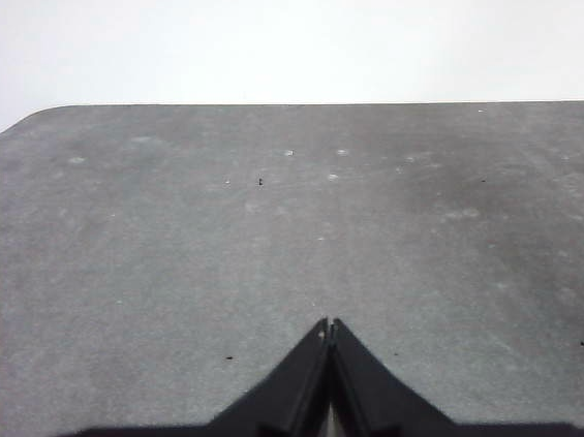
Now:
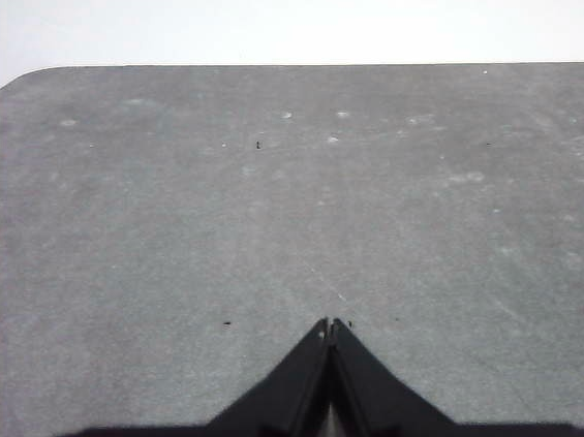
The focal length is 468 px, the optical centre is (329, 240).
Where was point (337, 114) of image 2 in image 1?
[337, 151]
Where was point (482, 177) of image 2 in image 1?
[477, 213]
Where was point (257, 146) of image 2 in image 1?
[260, 182]
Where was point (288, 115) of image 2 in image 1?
[290, 152]
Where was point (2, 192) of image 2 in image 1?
[11, 228]
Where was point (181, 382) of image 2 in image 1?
[184, 417]
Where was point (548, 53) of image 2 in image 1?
[540, 93]
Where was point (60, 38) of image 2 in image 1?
[70, 79]
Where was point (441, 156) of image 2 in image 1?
[438, 193]
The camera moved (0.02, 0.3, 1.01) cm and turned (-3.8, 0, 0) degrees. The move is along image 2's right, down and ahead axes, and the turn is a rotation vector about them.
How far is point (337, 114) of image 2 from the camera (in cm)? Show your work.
Same point in image 1: (337, 151)
Lens distortion: small
Without the rotation = (337, 151) rotated by (3.8, 0, 0) degrees = (337, 118)
Shift in y = 118 - 114 = 4 px, too small to triangulate
Depth ≈ 53.8 cm
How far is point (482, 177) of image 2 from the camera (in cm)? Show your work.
Same point in image 1: (477, 213)
Lens distortion: small
Without the rotation = (477, 213) rotated by (3.8, 0, 0) degrees = (478, 182)
Shift in y = 182 - 177 = 5 px, too small to triangulate
Depth ≈ 42.0 cm
